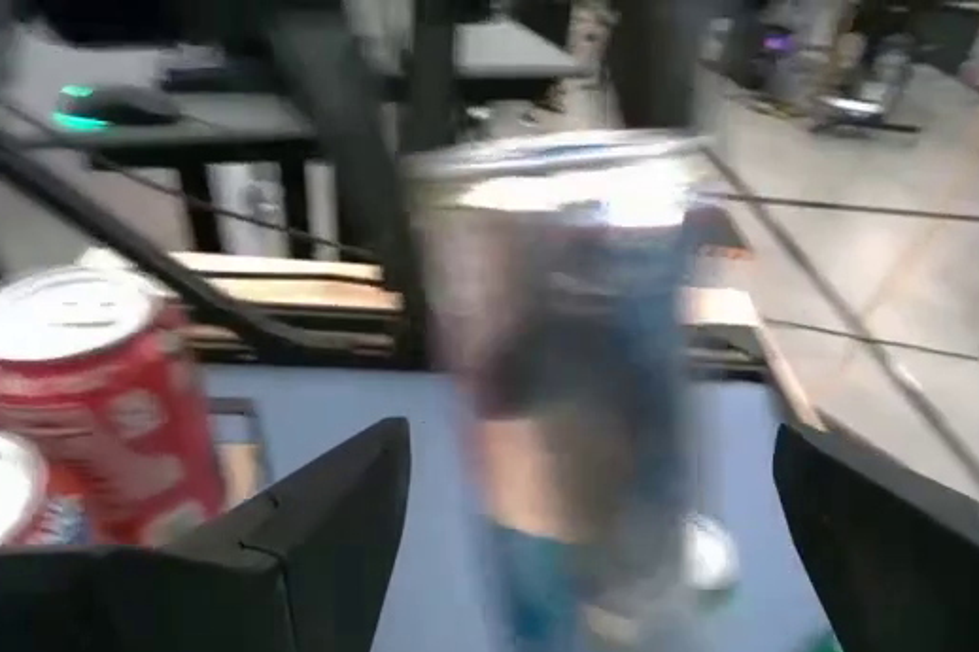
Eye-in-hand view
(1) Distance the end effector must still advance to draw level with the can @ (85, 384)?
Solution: Around 8.7 centimeters to go.
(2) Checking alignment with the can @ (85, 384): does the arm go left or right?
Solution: Left, as far as I can tell.
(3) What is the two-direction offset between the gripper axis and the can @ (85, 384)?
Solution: It's 16.5 centimeters to the left and 2.7 centimeters down.
